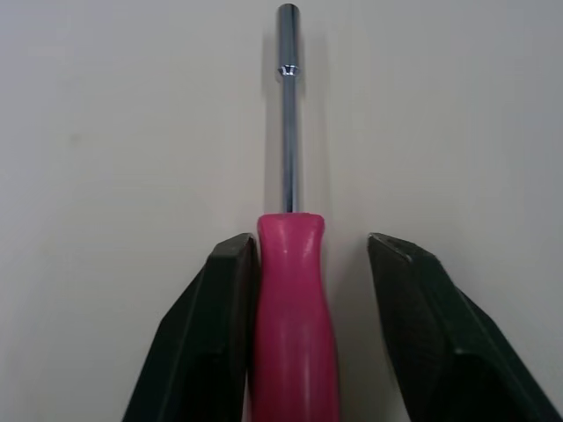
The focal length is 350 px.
please estimate depth for the spot at pixel (230, 255)
Answer:
About 2.9 inches.
What's the length of the vector from the spot at pixel (168, 280) to the spot at pixel (364, 337)?
Answer:
About 2.3 inches.
The spot at pixel (352, 236) is how far from the camera?
Answer:
About 4.2 inches.
Distance of the spot at pixel (326, 213) from the lens?
Answer:
About 4.3 inches.
Camera-to-spot at pixel (364, 337) range?
Answer:
About 3.7 inches.
From this vantage point, how far off is the spot at pixel (473, 241)?
Answer:
About 4.1 inches.
For this image, is the spot at pixel (168, 280) less than 2 inches away from the camera? True or false?
Answer:
False.
How far apart, point to point, are the spot at pixel (326, 213) and the spot at pixel (374, 245)?
Answer:
About 0.8 inches.
